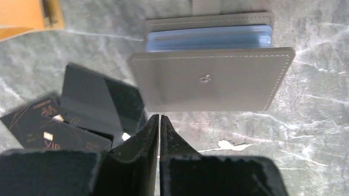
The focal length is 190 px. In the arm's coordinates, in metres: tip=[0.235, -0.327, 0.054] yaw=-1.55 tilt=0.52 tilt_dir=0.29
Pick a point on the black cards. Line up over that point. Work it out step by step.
Black cards: pixel (49, 127)
Where the gripper would land: (165, 107)
Gap right in the picture ≈ -0.135 m
Gap up in the picture ≈ -0.041 m
Picture right, in the arm's axes = (cos(yaw), sin(yaw)) = (cos(-1.55), sin(-1.55)) = (0.021, -1.000)
Picture up, in the arm's axes = (-sin(yaw), cos(yaw)) = (1.000, 0.021)
Move = gap right · picture right + gap up · picture up = -0.135 · (0.021, -1.000) + (-0.041) · (1.000, 0.021) = (-0.044, 0.134) m
New position = tip + move = (0.235, -0.327) + (-0.044, 0.134) = (0.191, -0.193) m
Distance to move = √((-0.044)² + 0.134²) = 0.141 m
Lined up already (within 0.02 m)? 0.141 ≥ 0.02, so no
